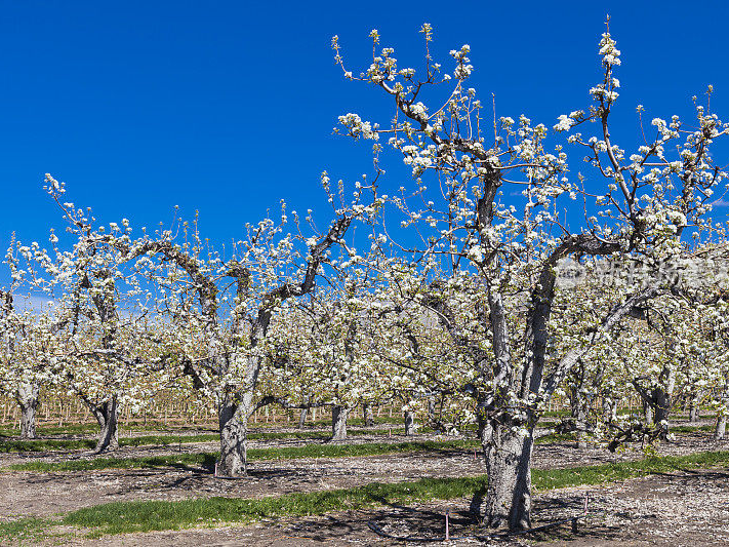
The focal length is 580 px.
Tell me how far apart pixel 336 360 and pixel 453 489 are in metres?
7.19

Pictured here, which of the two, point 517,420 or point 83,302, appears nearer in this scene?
point 517,420

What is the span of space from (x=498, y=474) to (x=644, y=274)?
6.90 metres

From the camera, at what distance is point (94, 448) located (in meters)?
38.3

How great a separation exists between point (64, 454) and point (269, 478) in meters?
17.7

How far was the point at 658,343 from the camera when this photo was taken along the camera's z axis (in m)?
20.5

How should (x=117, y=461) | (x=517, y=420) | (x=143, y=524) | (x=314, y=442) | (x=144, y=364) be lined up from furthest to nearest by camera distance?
(x=314, y=442), (x=117, y=461), (x=144, y=364), (x=143, y=524), (x=517, y=420)

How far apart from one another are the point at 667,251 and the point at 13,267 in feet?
115

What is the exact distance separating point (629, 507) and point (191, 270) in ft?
65.1

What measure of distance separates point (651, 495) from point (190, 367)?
19060mm

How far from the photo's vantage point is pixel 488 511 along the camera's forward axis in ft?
54.5

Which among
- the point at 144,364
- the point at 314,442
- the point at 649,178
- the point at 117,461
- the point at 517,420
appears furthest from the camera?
the point at 314,442

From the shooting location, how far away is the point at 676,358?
16848 mm

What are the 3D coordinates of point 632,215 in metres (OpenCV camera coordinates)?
(6.04, -1.32, 13.03)

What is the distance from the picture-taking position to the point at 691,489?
2364cm

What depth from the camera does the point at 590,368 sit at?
17756mm

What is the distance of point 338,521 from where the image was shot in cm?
1856

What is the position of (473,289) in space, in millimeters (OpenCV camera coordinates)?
(3621, 547, 19307)

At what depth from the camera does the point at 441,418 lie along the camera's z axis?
15.1 m

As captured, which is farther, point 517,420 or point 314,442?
point 314,442

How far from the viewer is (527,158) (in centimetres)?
1430

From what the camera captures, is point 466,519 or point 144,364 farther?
point 144,364

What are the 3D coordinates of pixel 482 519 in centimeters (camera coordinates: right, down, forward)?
(368, 767, 1807)
